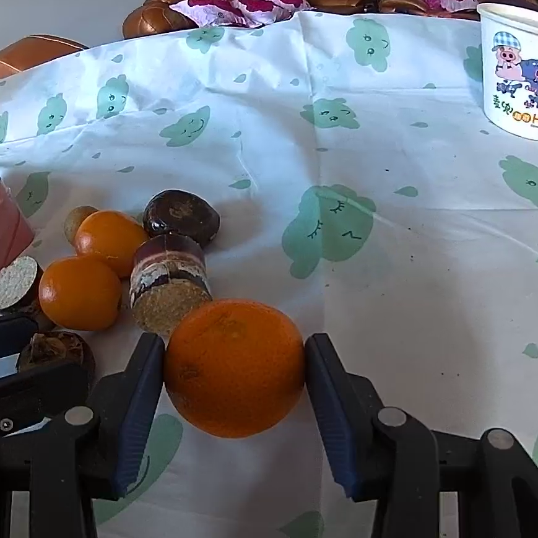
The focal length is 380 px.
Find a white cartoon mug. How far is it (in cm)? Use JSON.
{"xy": [531, 51], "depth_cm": 18.1}
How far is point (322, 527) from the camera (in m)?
0.092
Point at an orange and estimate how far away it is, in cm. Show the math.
Location: (235, 353)
Opposite edges: (164, 368), (303, 368)
Size in the image = 303 - 164 = 139 px
Actual size: about 4.2 cm
Distance = focal length * actual size / size in the image = 380 * 4.2 / 139 = 11.5 cm
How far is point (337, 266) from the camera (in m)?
0.165
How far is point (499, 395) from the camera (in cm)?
10.8
